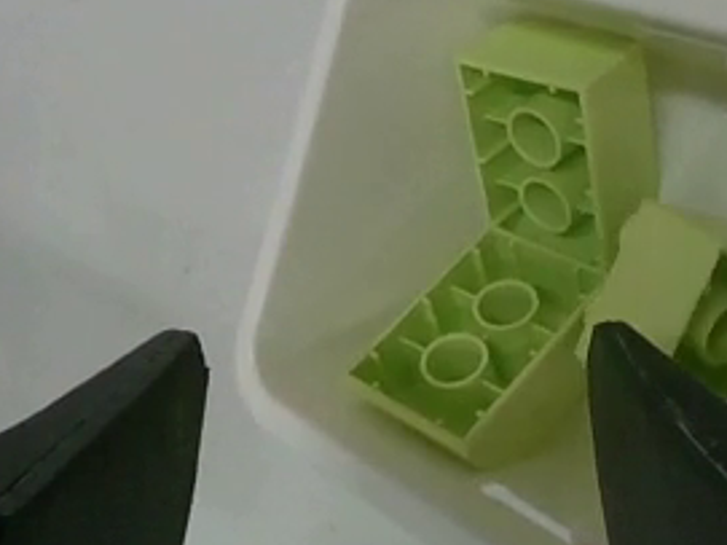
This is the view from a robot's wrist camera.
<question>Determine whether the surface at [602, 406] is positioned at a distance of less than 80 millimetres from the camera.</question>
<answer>No</answer>
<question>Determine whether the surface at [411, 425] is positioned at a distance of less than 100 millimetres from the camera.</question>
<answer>No</answer>
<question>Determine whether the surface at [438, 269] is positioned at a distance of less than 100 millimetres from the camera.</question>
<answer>No</answer>
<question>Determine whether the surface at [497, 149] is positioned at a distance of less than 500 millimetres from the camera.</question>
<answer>Yes</answer>
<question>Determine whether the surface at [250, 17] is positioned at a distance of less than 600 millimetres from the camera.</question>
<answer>Yes</answer>
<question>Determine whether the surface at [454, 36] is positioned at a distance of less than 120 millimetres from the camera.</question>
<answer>No</answer>
